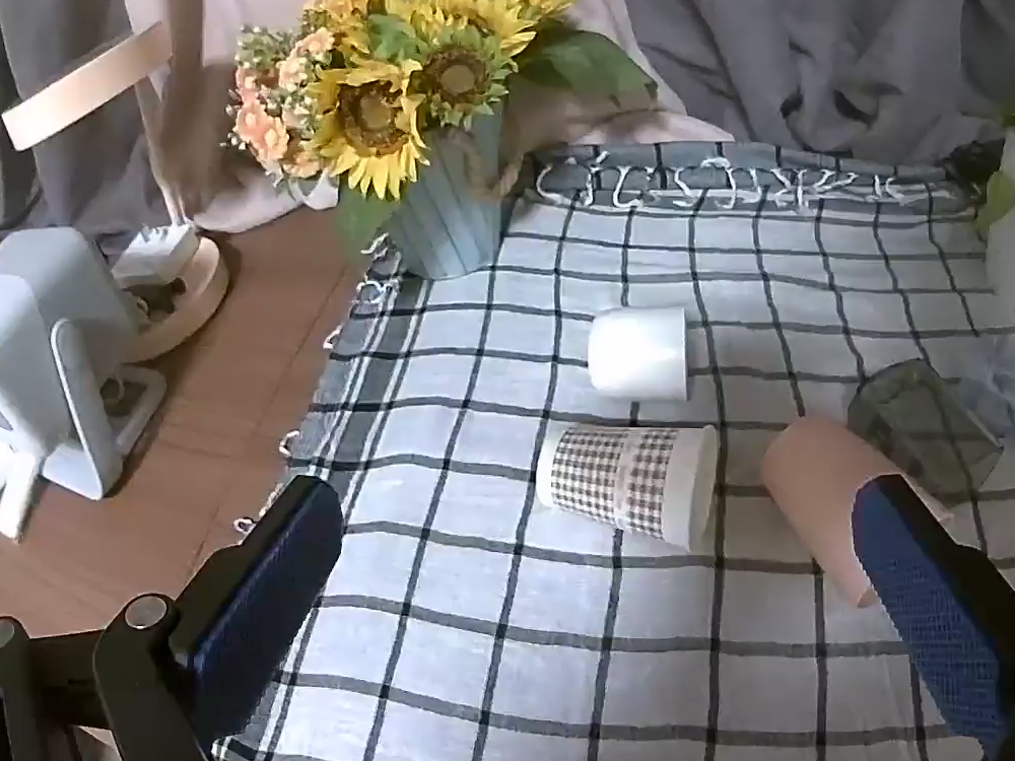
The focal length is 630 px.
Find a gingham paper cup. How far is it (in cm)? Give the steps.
Position in the image: (634, 477)
Endpoints: (619, 528), (631, 426)
Span in pixels = √((631 - 619)² + (528 - 426)²) = 103 px
Real span ≈ 5.8 cm
Distance from the camera = focal length × real span / span in pixels = 630 × 5.8 / 103 = 35.5 cm
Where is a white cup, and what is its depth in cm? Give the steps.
Position in the image: (634, 344)
Endpoints: (587, 355), (686, 353)
Span in pixels = √((686 - 587)² + (355 - 353)²) = 99 px
Real span ≈ 6.5 cm
Distance from the camera = focal length × real span / span in pixels = 630 × 6.5 / 99 = 41.4 cm
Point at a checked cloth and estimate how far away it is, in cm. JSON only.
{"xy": [522, 702], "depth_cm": 28.3}
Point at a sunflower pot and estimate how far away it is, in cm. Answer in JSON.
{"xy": [449, 216], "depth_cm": 50.8}
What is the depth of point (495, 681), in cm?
29.2
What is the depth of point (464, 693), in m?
0.29
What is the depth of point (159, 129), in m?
0.57
